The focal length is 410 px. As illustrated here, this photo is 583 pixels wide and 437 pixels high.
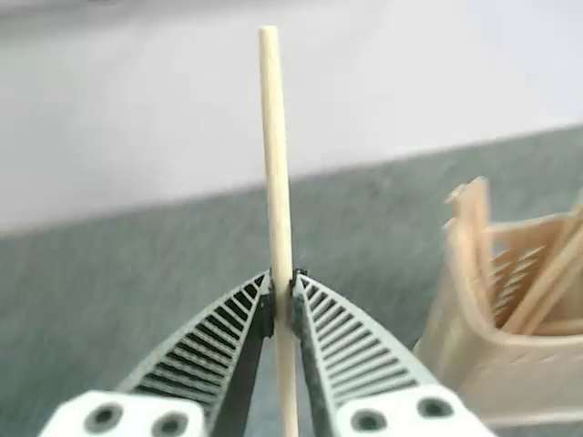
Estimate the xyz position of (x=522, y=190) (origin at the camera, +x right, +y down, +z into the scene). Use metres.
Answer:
(0.259, -0.030, 0.464)

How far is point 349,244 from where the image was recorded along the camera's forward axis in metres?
0.441

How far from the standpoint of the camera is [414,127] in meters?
0.489

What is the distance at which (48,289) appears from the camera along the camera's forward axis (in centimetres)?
44.2

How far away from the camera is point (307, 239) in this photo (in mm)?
451

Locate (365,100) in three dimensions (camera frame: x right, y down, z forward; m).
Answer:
(0.081, -0.129, 0.452)

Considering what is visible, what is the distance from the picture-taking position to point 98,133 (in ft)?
1.414

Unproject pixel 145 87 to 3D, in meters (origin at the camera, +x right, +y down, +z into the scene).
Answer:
(-0.142, -0.126, 0.402)

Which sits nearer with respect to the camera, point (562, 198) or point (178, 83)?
point (178, 83)

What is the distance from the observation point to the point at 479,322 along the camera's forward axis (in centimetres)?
20.7

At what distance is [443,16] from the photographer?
39.2 centimetres

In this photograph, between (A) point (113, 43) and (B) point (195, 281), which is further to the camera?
(B) point (195, 281)

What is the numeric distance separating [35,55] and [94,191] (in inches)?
6.65

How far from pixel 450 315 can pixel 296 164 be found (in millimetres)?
302

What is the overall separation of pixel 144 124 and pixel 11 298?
0.766 feet

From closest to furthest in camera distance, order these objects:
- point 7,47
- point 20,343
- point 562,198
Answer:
1. point 7,47
2. point 20,343
3. point 562,198

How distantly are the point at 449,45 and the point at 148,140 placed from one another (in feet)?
1.079

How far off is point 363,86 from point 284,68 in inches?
3.48

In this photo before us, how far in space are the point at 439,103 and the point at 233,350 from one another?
445mm

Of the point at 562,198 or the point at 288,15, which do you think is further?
the point at 562,198

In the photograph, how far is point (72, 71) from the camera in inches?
14.86

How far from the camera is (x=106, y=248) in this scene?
471 mm

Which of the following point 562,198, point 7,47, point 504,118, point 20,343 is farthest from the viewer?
point 504,118
